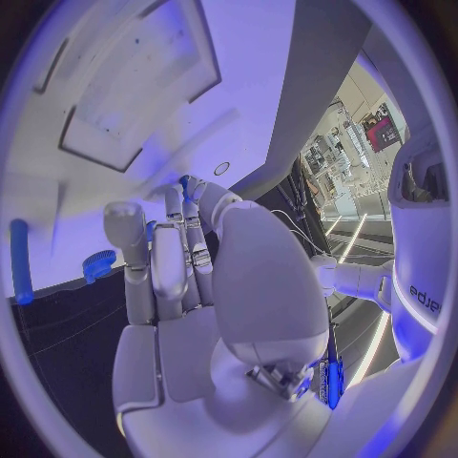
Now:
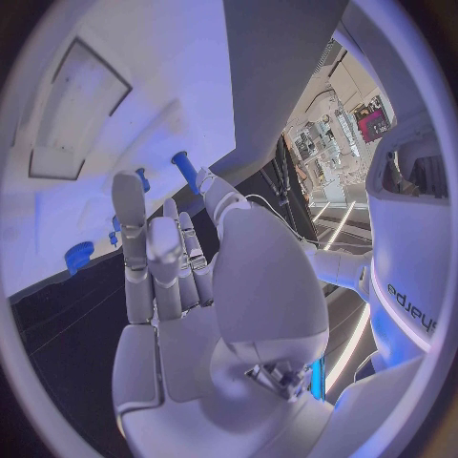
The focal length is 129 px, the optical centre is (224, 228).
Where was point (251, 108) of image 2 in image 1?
[286, 125]
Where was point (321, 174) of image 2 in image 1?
[332, 187]
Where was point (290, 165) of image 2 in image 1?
[304, 179]
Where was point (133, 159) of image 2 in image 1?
[181, 164]
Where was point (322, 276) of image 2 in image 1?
[342, 288]
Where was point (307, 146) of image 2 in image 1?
[317, 160]
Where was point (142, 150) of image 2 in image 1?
[193, 155]
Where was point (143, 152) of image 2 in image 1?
[193, 157]
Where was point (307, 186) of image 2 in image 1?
[319, 200]
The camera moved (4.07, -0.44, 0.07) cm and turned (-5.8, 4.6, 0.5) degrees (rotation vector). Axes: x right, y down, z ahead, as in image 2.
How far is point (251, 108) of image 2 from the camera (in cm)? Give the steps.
Match in image 1: (286, 125)
Lens distortion: too large to triangulate
Estimated depth ≈ 14.5 cm
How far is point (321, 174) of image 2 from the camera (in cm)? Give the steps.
Match in image 1: (332, 187)
Lens distortion: too large to triangulate
Estimated depth ≈ 284.7 cm
